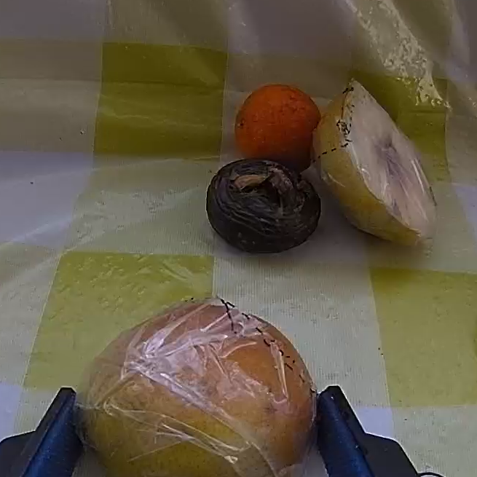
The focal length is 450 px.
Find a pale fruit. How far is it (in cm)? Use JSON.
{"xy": [367, 162], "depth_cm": 14.2}
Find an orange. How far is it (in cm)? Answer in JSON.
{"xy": [278, 119], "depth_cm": 16.6}
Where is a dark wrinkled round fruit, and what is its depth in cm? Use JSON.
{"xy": [262, 205], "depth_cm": 15.2}
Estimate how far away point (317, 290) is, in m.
0.155
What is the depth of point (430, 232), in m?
0.154
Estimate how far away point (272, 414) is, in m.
0.099
